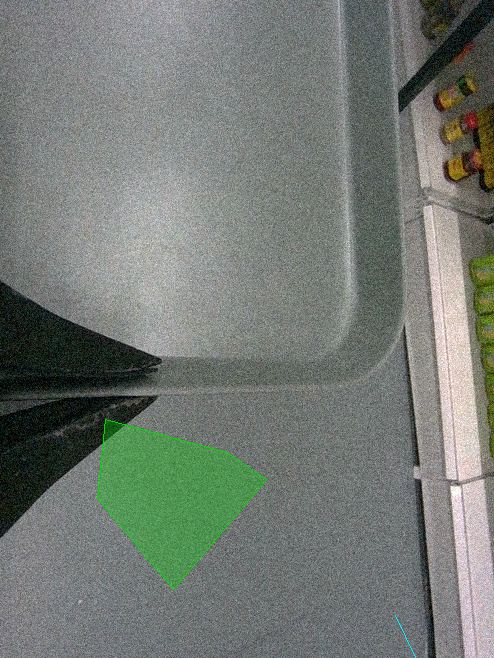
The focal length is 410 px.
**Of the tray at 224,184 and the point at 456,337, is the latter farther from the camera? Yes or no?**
yes

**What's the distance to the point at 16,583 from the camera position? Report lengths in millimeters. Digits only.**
747

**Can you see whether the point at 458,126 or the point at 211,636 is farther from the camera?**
point at 458,126

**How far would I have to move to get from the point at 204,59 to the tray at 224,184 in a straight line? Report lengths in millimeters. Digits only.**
36

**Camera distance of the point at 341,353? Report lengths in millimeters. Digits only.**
133

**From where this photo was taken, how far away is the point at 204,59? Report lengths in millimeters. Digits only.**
119

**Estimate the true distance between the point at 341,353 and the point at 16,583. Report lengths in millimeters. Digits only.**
876

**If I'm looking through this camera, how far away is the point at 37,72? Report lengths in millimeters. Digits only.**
99

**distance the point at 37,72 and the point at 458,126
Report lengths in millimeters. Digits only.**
1631

